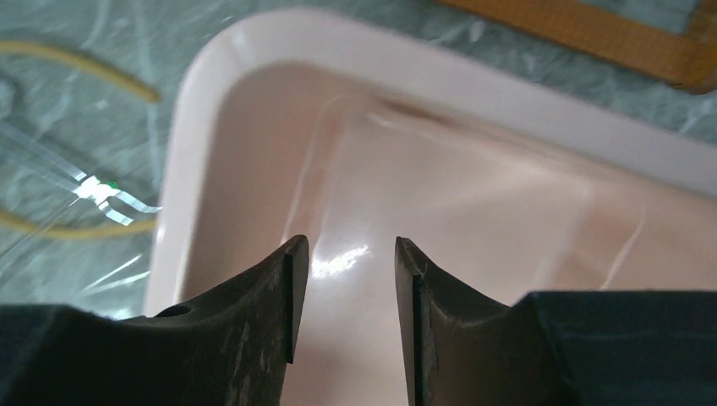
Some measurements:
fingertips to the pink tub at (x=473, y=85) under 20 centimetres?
yes

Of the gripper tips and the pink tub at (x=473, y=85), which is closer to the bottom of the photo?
the gripper tips

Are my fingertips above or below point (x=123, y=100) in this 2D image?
below

